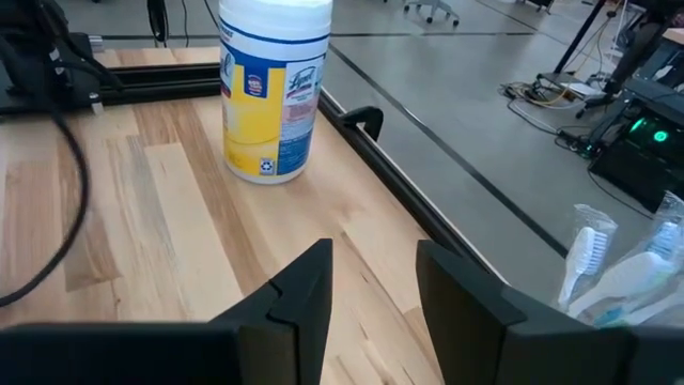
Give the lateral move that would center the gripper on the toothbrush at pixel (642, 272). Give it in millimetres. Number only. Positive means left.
-173
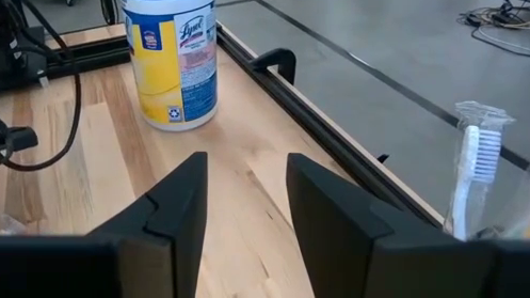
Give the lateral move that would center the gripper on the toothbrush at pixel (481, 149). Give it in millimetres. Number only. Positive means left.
-133
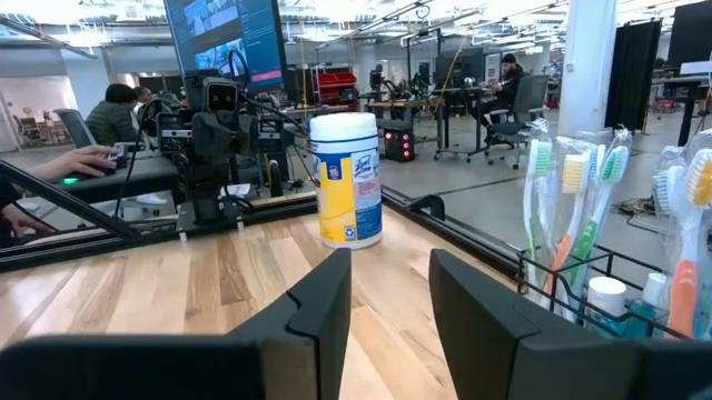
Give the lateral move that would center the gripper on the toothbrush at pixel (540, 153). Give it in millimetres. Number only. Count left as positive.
-134
